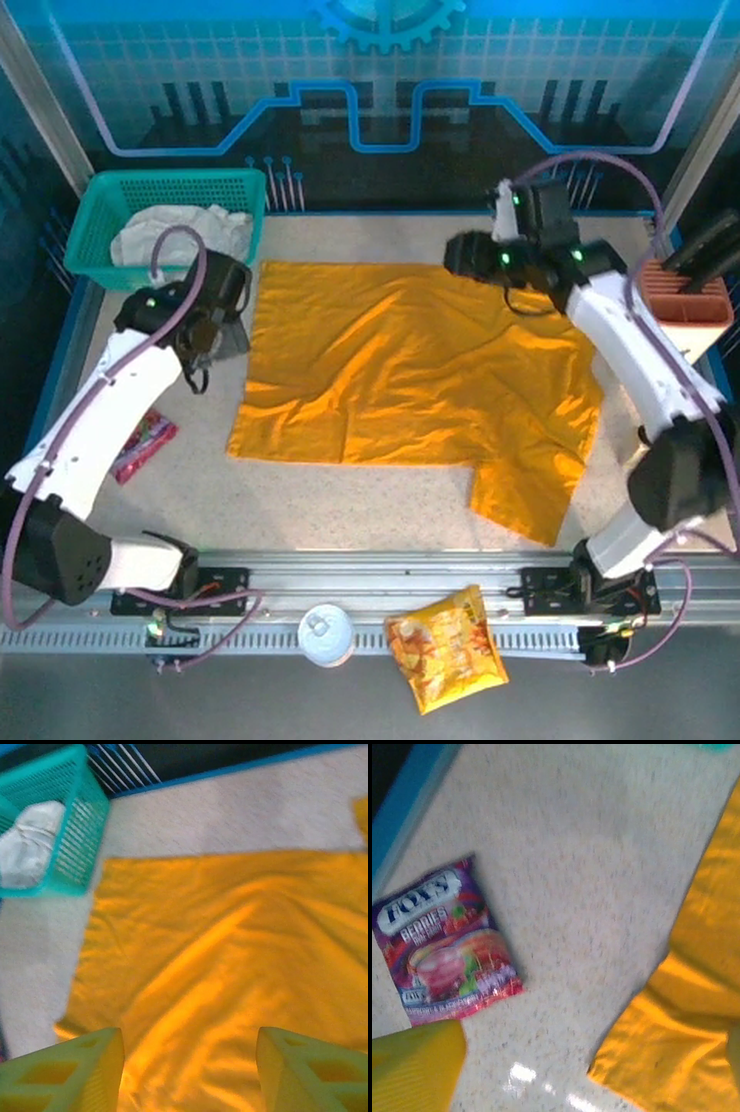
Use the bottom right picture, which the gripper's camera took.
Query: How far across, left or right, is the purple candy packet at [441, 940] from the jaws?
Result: left: 14.8 cm
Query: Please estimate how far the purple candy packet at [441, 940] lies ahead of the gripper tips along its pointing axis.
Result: 17.9 cm
